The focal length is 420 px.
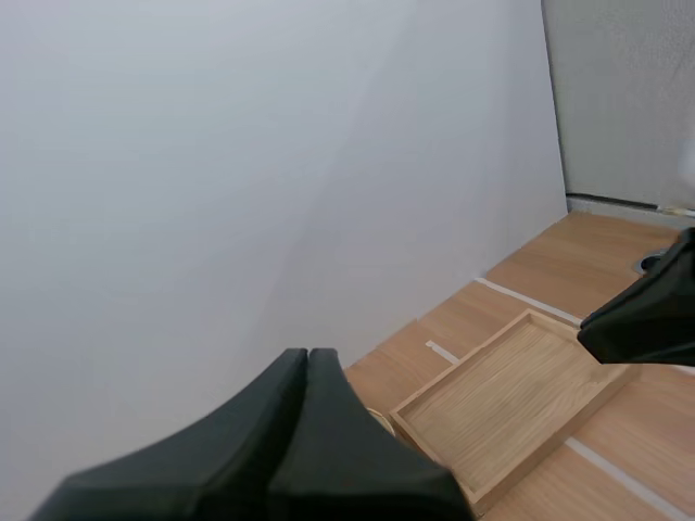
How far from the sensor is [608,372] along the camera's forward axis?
1.637 feet

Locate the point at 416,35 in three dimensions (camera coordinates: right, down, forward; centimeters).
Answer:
(8.4, -30.7, 57.3)

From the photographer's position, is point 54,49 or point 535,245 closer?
point 54,49

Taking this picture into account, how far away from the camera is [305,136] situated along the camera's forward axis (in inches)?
21.22

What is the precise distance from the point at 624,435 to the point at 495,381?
0.150m

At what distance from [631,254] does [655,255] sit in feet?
0.104

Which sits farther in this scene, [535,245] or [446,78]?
[535,245]

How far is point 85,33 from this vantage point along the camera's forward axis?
40.1 cm

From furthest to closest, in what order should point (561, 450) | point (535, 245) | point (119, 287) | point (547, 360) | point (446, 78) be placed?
point (535, 245) > point (446, 78) > point (547, 360) > point (119, 287) > point (561, 450)

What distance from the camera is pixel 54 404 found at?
48.6 centimetres

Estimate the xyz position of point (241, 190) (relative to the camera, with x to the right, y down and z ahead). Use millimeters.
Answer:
(-140, -85, 520)

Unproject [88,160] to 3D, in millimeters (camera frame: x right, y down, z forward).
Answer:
(-276, -103, 433)

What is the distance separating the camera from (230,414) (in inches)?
3.04

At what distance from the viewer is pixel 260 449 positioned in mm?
67

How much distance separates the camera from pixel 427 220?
26.51 inches

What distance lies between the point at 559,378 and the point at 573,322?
112 mm

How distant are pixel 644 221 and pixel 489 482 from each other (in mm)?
556

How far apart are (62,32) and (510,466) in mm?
611

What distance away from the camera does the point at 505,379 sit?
0.543 meters

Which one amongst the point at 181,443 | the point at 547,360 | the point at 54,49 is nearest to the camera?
the point at 181,443

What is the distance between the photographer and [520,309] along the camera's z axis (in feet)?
2.146

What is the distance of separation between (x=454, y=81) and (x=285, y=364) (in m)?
0.614

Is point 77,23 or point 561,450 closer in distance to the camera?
point 77,23
